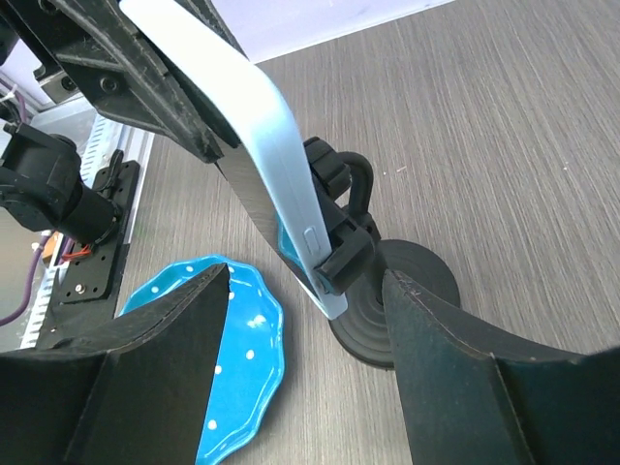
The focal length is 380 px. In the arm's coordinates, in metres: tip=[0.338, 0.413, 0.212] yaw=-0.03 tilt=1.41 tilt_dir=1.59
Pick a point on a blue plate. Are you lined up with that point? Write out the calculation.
Blue plate: pixel (250, 358)
Spot straight below the gripper: (371, 367)
Error right in the image ~ -0.105 m
Error up in the image ~ 0.012 m
Image right, in the arm's axes = (cos(yaw), sin(yaw)) = (cos(-0.03), sin(-0.03)) = (1.000, -0.030)
Image up, in the arm's axes = (-sin(yaw), cos(yaw)) = (0.030, 1.000)
Move = error right * image right + error up * image up = -0.105 * (1.000, -0.030) + 0.012 * (0.030, 1.000) = (-0.105, 0.015) m
New position = tip + move = (0.338, 0.413) + (-0.105, 0.015) = (0.233, 0.428) m
Length of the move = sqrt((-0.105)**2 + 0.015**2) = 0.106 m
Lined up (within 0.02 m)? 0.106 >= 0.02, so no
